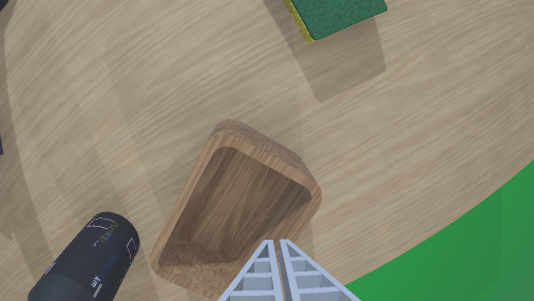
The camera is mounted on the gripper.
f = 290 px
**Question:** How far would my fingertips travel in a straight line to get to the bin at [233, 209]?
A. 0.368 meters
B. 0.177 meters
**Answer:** B. 0.177 meters

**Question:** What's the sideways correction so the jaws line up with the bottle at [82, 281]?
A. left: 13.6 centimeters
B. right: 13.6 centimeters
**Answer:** A. left: 13.6 centimeters

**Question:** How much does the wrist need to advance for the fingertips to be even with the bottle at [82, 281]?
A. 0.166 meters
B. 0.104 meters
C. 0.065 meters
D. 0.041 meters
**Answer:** C. 0.065 meters

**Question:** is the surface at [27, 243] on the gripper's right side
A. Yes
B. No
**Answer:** B. No

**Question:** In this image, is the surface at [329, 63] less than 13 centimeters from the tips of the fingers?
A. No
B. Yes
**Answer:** A. No

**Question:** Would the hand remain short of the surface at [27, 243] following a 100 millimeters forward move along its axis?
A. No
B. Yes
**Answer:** B. Yes

